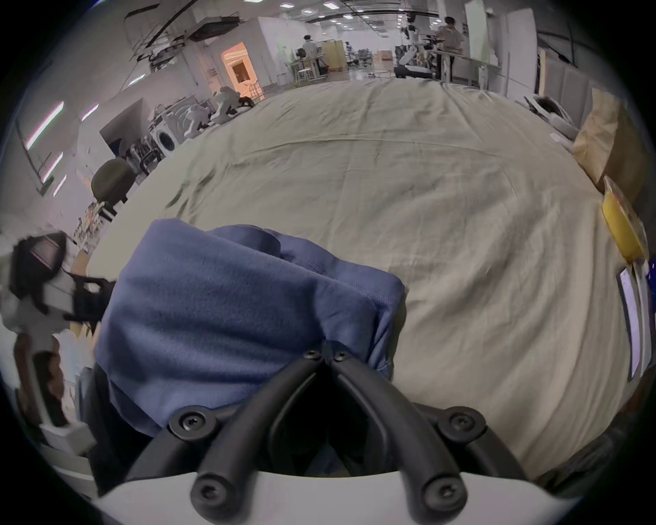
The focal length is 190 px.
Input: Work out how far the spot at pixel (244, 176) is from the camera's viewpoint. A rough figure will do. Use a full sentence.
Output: The distance from the camera to the spot at pixel (244, 176) is 245 mm.
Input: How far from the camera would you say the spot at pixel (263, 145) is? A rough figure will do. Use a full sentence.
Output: Seen from the camera, the spot at pixel (263, 145) lies at a depth of 295 mm.
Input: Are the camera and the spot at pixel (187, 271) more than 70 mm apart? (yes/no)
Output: yes
